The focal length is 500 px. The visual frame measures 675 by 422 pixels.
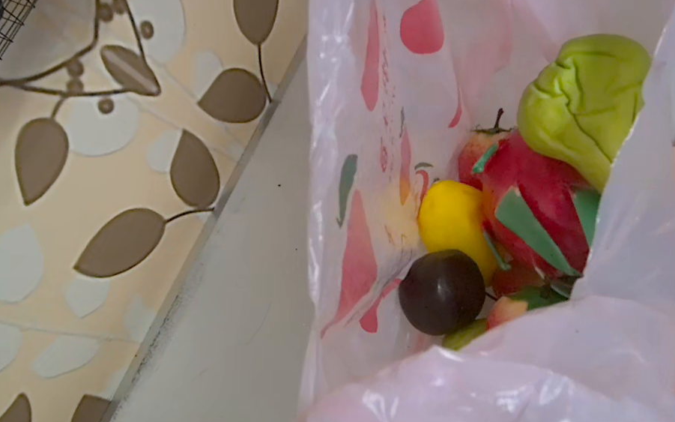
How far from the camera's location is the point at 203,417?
0.548 m

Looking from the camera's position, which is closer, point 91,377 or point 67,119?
point 67,119

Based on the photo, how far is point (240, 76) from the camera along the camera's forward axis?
64.8 centimetres

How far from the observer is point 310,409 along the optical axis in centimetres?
10.6

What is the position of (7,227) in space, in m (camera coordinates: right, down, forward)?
(-0.334, 0.016, 0.496)

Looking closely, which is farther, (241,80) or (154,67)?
(241,80)

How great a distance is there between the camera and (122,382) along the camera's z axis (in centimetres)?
63.6

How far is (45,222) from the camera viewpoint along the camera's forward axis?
1.712ft

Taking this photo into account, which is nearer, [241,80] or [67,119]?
[67,119]

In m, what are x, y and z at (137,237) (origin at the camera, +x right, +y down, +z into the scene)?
(-0.246, 0.031, 0.608)

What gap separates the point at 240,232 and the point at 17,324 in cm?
26.2

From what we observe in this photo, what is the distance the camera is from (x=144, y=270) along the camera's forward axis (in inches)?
24.82

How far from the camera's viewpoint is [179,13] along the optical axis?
1.857 ft

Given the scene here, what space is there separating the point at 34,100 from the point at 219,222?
244mm

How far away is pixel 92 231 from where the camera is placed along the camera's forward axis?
564 mm

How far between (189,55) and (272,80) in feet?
0.419

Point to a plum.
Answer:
(440, 293)

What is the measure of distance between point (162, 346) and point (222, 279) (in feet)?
0.378
